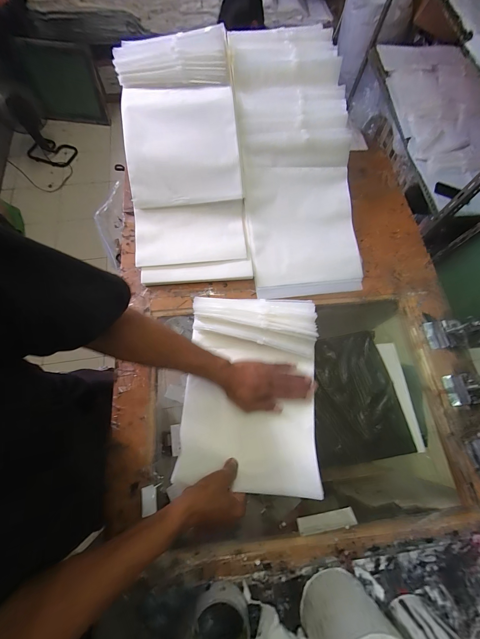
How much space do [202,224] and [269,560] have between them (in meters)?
0.657

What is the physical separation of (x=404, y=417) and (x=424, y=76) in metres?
1.850

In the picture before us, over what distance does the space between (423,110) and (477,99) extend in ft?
0.865

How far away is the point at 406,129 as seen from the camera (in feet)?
4.593

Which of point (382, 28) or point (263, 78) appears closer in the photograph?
point (263, 78)

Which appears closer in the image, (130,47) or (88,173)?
(130,47)

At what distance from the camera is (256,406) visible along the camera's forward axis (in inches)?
19.24

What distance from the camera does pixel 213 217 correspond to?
61.0 cm

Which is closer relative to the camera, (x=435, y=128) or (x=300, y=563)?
(x=300, y=563)

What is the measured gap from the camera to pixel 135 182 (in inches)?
22.88

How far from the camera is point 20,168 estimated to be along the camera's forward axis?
5.130ft

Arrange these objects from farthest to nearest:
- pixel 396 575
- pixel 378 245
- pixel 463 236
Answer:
pixel 463 236 → pixel 378 245 → pixel 396 575

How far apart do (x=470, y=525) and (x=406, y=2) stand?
7.356ft

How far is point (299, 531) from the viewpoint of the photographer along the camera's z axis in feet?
1.458

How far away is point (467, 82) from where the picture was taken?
138.7 centimetres

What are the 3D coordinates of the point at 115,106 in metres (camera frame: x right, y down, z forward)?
(-0.810, -1.380, 1.695)

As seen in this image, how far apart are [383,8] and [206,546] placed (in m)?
2.345

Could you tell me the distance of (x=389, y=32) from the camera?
1471 mm

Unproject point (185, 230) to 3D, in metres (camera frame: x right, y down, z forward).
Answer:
(-0.126, -0.206, 0.606)

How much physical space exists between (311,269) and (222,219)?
0.239m

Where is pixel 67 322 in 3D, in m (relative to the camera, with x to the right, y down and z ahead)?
(-0.239, 0.004, 0.364)

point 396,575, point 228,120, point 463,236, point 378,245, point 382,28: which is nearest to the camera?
point 396,575

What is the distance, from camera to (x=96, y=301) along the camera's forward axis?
0.359 metres
